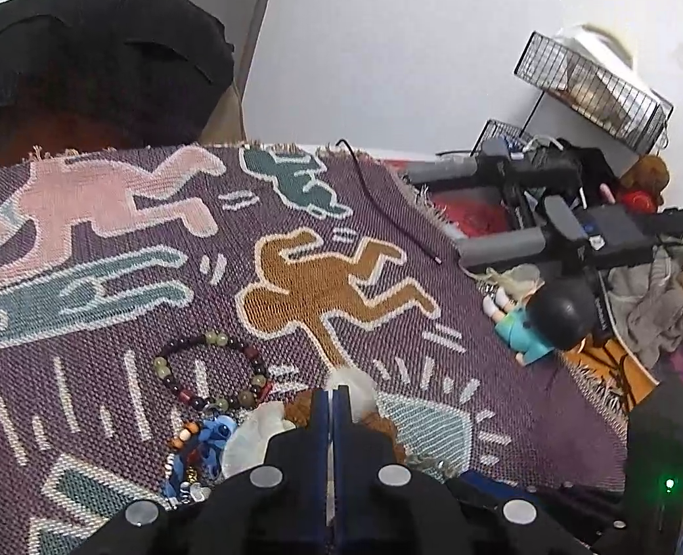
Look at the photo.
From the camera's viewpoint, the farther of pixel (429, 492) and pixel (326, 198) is pixel (326, 198).
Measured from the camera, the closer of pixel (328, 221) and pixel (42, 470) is pixel (42, 470).
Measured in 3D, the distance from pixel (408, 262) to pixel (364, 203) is ninety-nine millimetres.
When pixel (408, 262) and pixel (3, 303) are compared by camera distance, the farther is pixel (408, 262).
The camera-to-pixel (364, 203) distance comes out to four hundred sixty millimetres.
